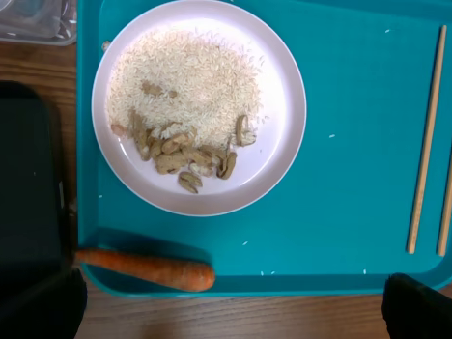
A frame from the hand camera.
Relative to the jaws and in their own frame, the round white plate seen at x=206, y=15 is 25 millimeters to the left, 77 millimeters up and 229 millimeters forward.
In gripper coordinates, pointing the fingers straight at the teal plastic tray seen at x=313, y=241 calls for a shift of 82 millimeters to the right and 137 millimeters down.
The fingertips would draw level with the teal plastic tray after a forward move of 195 millimeters.
